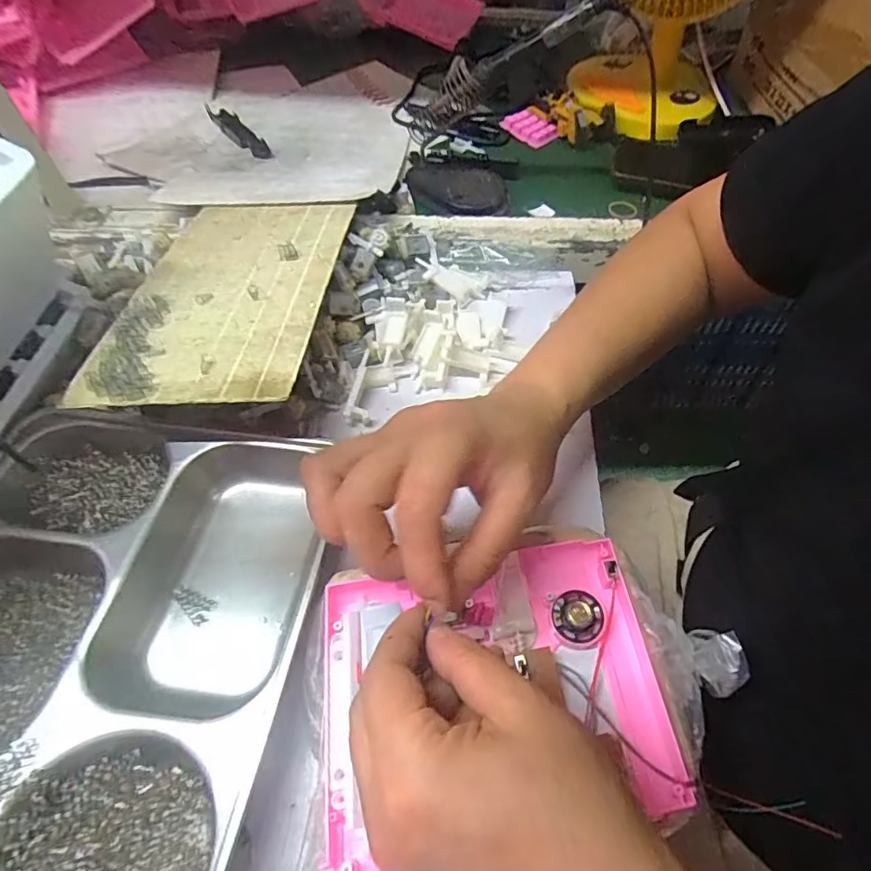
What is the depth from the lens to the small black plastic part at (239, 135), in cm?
58.9
